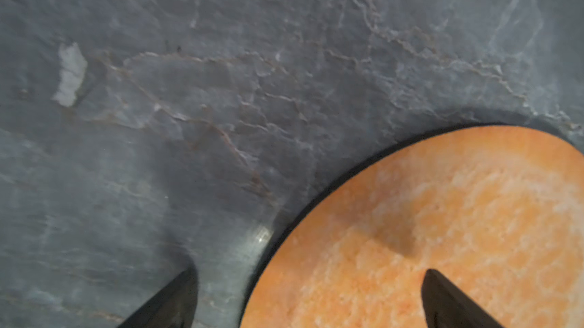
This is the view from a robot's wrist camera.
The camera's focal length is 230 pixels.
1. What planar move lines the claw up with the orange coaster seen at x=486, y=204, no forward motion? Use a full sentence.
The lateral and vertical move bringing the gripper in line with the orange coaster is 3.2 in right and 0.9 in up.
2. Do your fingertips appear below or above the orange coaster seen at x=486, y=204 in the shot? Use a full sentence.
In the shot, the fingertips are below the orange coaster seen at x=486, y=204.
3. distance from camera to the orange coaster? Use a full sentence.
The distance from the camera to the orange coaster comes out to 4.0 in.
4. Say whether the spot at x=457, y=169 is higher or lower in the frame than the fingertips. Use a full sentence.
The spot at x=457, y=169 is higher in the frame.
